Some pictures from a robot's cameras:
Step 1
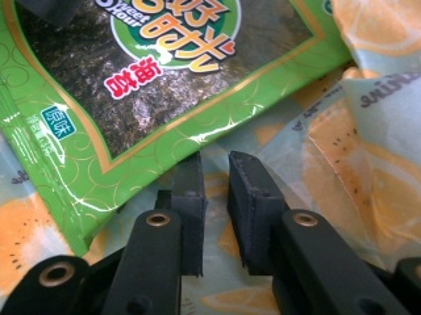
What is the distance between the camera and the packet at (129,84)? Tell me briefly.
It's 104 mm away.
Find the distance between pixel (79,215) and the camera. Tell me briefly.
93 mm or so.
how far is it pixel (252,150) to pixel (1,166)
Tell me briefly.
Around 104 mm.
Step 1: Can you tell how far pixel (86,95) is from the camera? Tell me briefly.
Looks like 103 mm.
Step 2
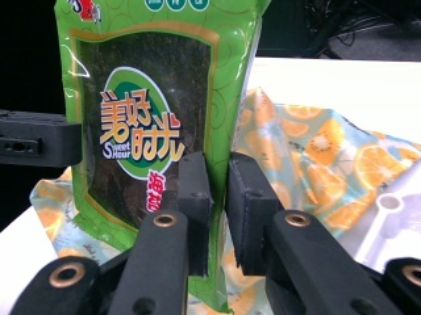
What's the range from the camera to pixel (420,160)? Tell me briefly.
It's 276 mm away.
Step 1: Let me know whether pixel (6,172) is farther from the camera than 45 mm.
Yes.
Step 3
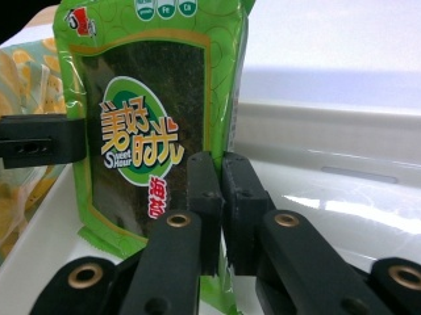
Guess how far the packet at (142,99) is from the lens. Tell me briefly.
Around 117 mm.
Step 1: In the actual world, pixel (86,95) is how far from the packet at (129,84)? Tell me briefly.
Somewhere around 17 mm.
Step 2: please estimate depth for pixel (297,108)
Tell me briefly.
It's roughly 305 mm from the lens.
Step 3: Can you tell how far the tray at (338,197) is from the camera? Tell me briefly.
The camera is 151 mm from the tray at (338,197).
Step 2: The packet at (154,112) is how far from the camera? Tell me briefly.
116 mm.
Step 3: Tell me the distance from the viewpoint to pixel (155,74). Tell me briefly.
110 mm or so.
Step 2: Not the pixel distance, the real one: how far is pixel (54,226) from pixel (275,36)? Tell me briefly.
About 1594 mm.
